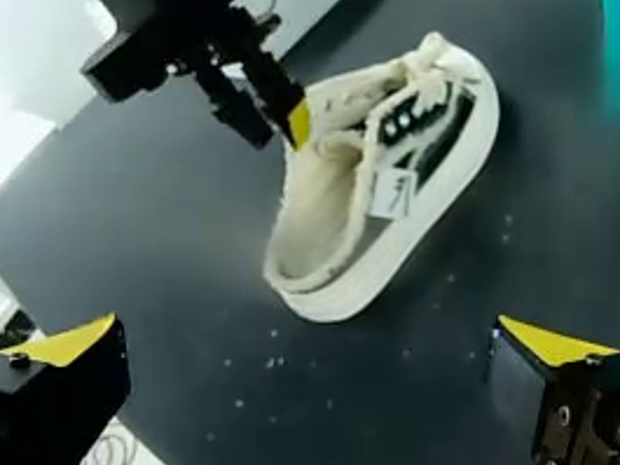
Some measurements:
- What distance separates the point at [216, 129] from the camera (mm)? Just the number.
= 558
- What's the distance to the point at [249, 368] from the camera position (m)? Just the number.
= 0.343
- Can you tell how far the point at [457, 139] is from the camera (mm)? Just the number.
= 347
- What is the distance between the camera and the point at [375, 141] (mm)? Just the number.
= 314
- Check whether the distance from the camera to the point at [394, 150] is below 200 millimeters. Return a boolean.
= False
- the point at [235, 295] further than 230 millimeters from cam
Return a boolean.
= True
